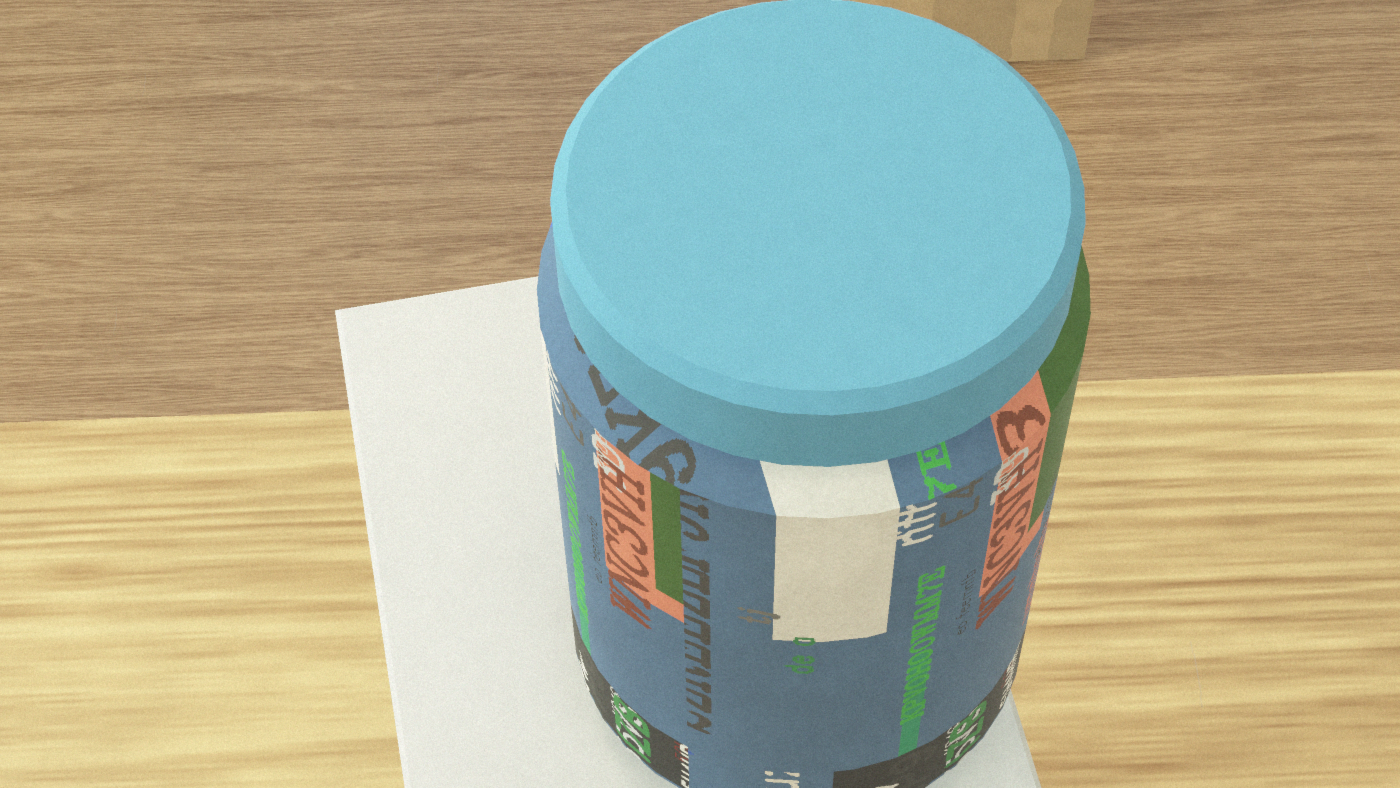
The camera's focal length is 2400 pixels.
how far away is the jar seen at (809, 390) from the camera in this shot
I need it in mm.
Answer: 276
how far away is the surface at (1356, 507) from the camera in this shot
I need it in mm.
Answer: 740
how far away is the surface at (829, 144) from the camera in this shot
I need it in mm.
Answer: 297
